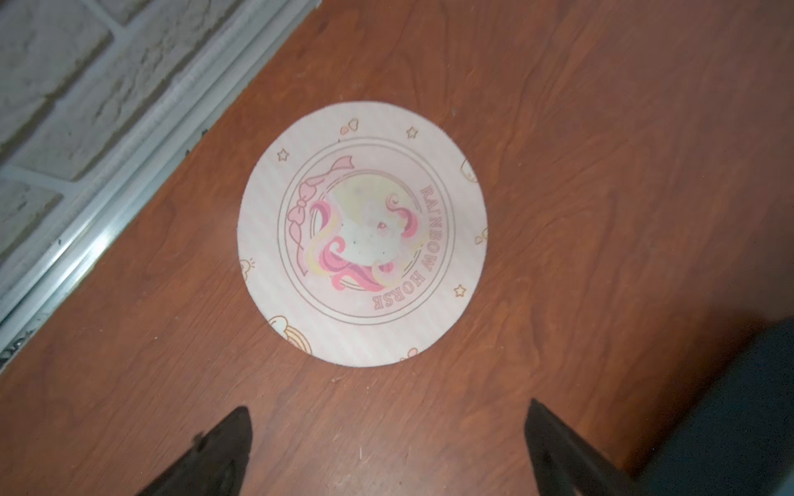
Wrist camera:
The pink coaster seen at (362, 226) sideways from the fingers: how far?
left by 2.1 cm
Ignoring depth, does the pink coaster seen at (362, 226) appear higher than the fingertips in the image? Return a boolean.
true
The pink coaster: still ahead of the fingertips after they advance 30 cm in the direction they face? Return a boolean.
false
